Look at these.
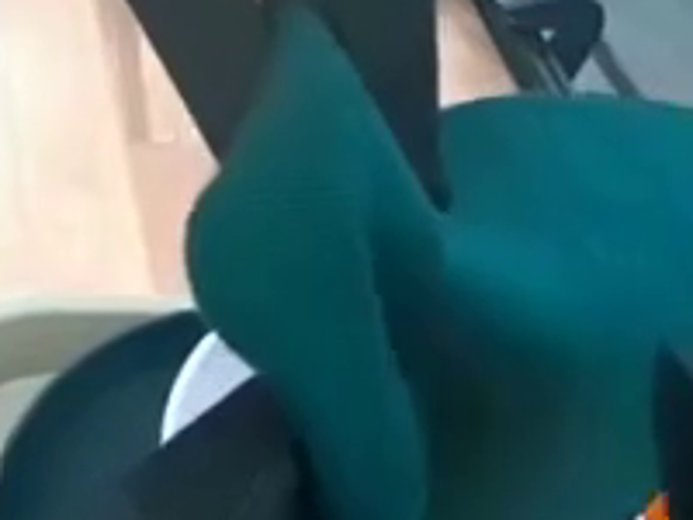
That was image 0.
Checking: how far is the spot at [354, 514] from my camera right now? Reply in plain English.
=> It's roughly 8.7 centimetres from the lens.
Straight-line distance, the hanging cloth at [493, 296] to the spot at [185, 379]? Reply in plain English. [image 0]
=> I'd say 23.3 centimetres.
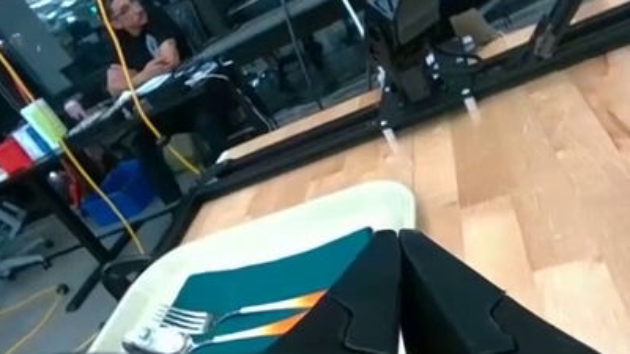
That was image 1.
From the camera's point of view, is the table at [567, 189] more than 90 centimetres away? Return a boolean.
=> false
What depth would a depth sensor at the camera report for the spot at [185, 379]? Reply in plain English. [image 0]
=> Approximately 32.4 centimetres.
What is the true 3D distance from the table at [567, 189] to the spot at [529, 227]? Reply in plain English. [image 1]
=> About 5.0 centimetres.
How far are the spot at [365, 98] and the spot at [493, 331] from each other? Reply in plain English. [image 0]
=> The distance is about 2.4 centimetres.
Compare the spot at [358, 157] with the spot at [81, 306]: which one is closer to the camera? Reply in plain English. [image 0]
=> Should be the spot at [358, 157].
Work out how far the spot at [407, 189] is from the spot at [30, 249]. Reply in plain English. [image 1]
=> They're about 423.9 centimetres apart.
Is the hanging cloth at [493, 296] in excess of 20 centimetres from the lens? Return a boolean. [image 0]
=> false
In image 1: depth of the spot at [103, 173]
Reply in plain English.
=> Roughly 334.4 centimetres from the viewpoint.
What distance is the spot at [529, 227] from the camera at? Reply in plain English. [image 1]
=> Approximately 39.8 centimetres.
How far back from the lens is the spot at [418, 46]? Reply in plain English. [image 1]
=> That's 60.3 centimetres.
